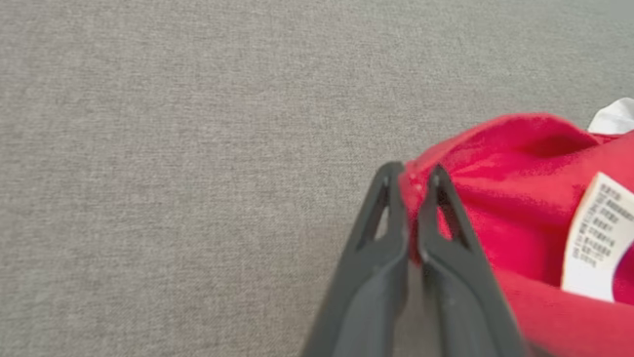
[request] is the camera less than 8.6 centimetres away from the spot at (x=297, y=320)
Yes or no?
[reply] No.
[request] is the camera less than 57 centimetres away from the spot at (x=567, y=97)
Yes or no?
[reply] Yes.
[request] is the camera less than 12 centimetres away from the spot at (x=133, y=27)
Yes or no?
[reply] No.
[request] is the camera less than 47 centimetres away from the spot at (x=66, y=5)
Yes or no?
[reply] Yes.
[request] is the camera less than 30 centimetres away from the spot at (x=262, y=210)
Yes or no?
[reply] Yes.
[request] is the camera less than 50 centimetres away from the spot at (x=366, y=17)
Yes or no?
[reply] Yes.
[request] What is the distance between the camera and the spot at (x=189, y=121)? Use cm. Digits only.
[reply] 22.1
